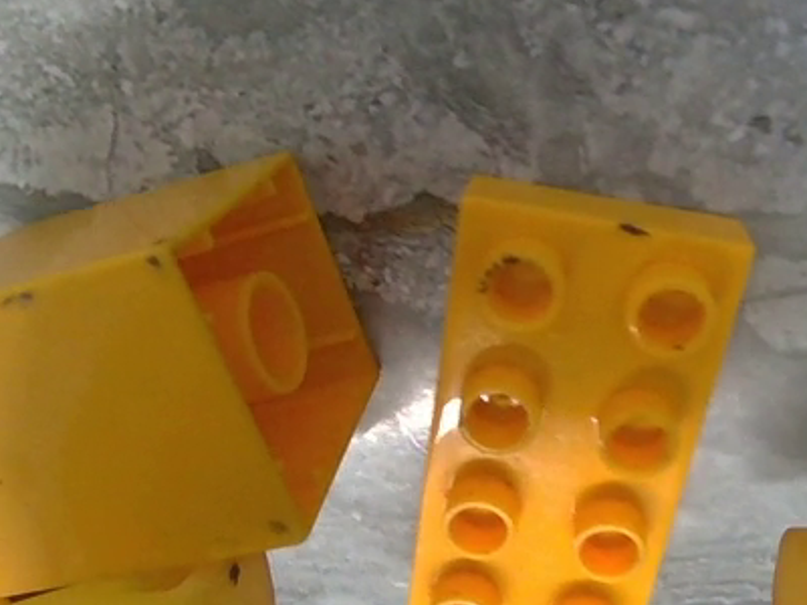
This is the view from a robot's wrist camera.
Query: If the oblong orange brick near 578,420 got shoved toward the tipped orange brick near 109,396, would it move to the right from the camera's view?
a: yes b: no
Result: b
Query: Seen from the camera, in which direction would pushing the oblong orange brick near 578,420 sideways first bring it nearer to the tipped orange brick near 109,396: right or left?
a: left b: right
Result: a
